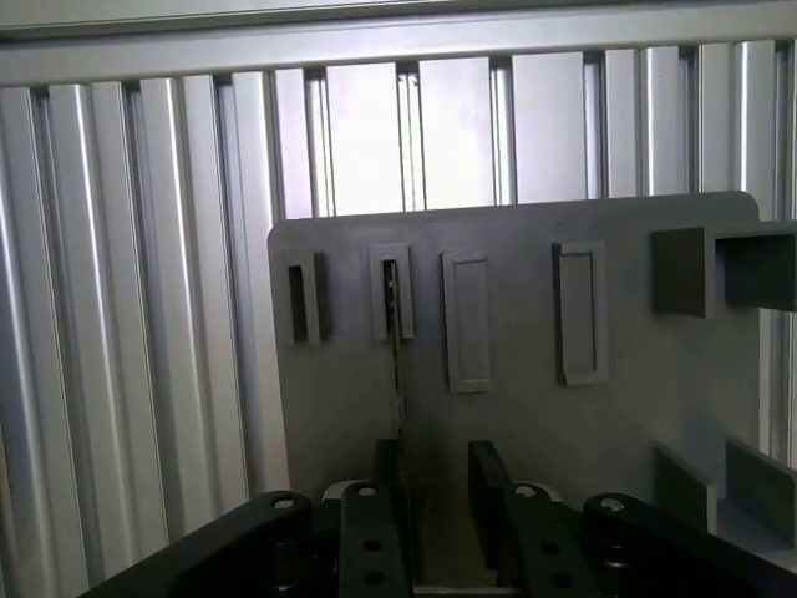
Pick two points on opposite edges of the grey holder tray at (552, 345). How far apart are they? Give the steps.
True span: about 20.6 cm
Edges: (283, 407), (758, 378)
Span in the image = sqrt((758 - 283)^2 + (407 - 378)^2) = 476 px
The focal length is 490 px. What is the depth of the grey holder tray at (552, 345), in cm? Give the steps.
Depth = focal length * true span / span in the image = 490 * 20.6 / 476 = 21.2 cm
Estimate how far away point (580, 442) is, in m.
0.212
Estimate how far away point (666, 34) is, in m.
0.205
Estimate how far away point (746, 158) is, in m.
0.209
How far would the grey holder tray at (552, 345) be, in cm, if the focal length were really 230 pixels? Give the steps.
Depth = focal length * true span / span in the image = 230 * 20.6 / 476 = 10.0 cm
